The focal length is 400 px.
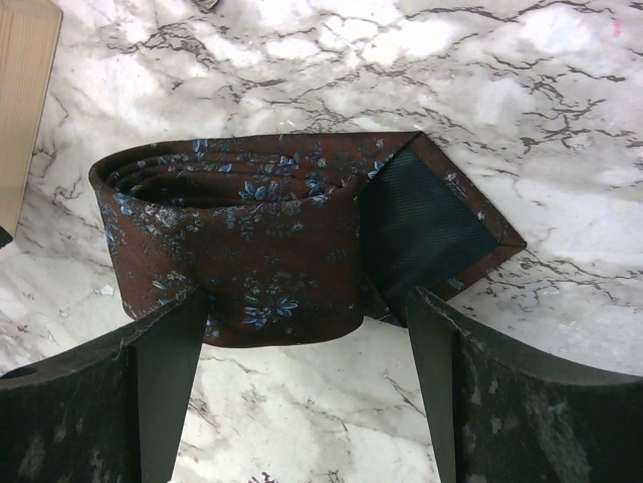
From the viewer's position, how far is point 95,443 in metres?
0.07

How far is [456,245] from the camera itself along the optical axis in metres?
0.15

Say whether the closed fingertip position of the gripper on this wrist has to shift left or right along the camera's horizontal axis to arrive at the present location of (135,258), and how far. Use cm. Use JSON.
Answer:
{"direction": "left", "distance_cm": 6.4}

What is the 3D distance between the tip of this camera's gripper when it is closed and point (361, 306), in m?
0.02

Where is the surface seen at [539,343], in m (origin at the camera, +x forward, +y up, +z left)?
(0.151, -0.038, -0.083)

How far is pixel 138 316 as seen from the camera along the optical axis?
0.16m

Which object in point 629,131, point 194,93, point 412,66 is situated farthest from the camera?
point 194,93

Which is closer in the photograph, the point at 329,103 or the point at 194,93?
the point at 329,103

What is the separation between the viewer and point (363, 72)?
15.3 cm

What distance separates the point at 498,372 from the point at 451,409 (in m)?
0.03

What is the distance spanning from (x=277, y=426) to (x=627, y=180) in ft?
0.64

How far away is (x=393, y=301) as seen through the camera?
165mm

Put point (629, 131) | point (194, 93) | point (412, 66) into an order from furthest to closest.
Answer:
point (194, 93) → point (412, 66) → point (629, 131)

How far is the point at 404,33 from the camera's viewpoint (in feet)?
0.47

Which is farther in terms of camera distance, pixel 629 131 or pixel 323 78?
pixel 323 78

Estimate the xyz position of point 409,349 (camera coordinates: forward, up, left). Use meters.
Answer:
(0.173, -0.046, -0.037)

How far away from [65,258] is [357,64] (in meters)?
0.22

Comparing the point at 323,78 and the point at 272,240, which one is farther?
the point at 323,78

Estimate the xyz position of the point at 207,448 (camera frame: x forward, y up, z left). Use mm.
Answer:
(244, -127, 73)

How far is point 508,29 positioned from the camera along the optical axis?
0.13 meters

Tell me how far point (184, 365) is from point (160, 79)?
0.473ft

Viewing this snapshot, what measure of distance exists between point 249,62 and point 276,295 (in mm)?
103

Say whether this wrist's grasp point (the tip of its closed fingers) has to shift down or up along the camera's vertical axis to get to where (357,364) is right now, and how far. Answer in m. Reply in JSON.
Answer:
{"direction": "down", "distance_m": 0.037}

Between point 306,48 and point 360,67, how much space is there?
0.081 ft

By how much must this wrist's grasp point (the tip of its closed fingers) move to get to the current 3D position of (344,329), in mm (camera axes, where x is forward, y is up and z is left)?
(3, -13, -13)

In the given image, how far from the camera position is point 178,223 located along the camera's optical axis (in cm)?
12.9

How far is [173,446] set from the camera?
109 mm
